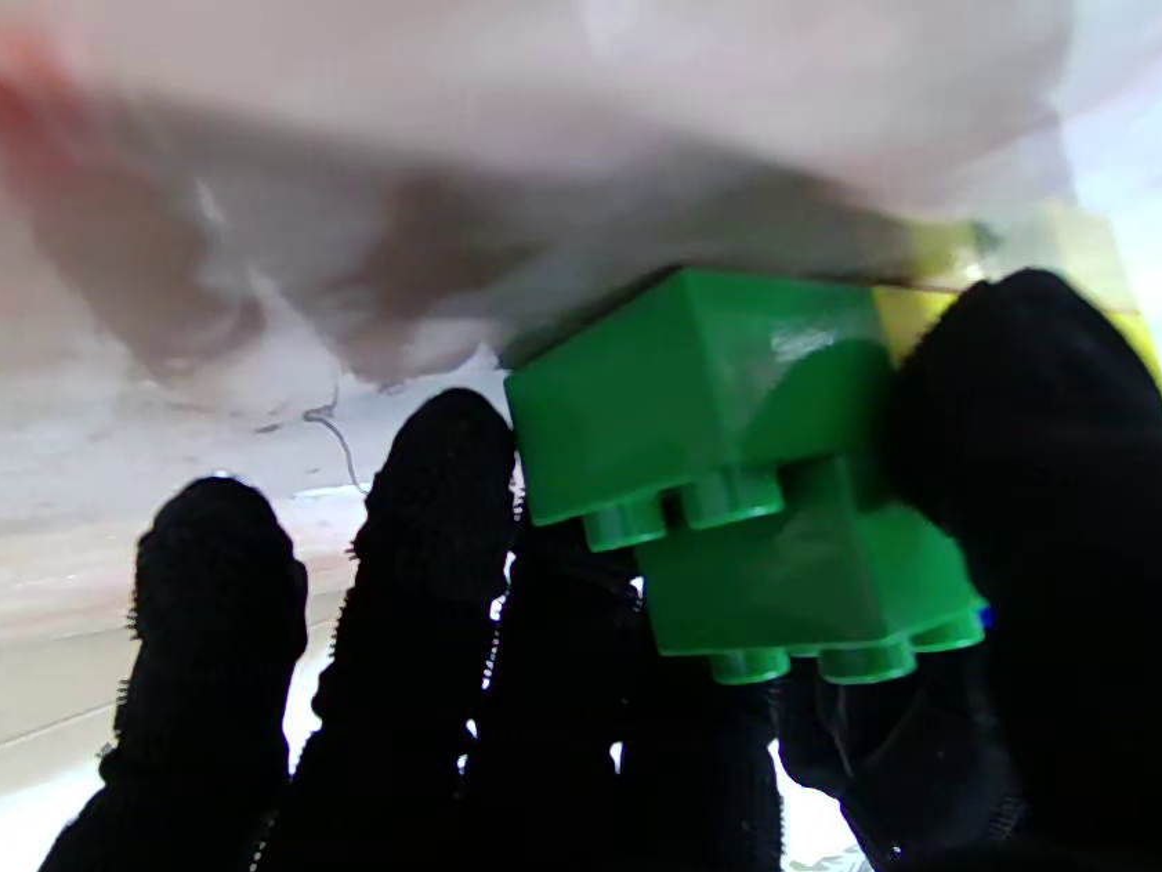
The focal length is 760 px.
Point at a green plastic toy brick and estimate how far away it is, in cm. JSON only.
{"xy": [694, 412], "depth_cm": 7.2}
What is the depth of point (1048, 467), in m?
0.061
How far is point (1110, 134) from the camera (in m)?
0.063
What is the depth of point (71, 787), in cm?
38.4
